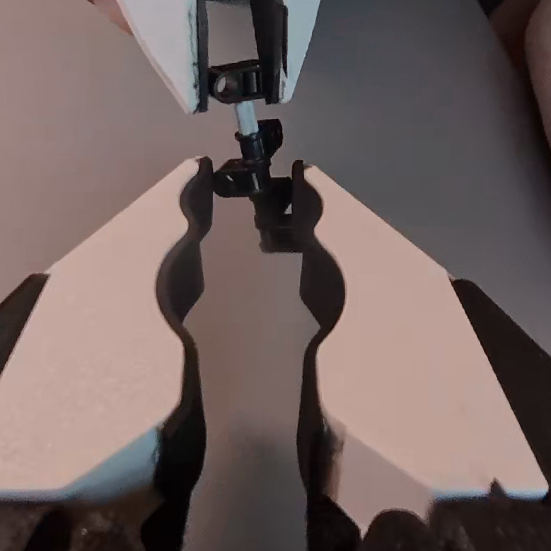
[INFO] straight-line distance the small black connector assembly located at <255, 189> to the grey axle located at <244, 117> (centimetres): 2
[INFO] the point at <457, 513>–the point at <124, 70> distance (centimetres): 20
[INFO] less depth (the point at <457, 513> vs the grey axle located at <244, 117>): point at <457, 513>
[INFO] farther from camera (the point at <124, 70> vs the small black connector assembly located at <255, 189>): point at <124, 70>
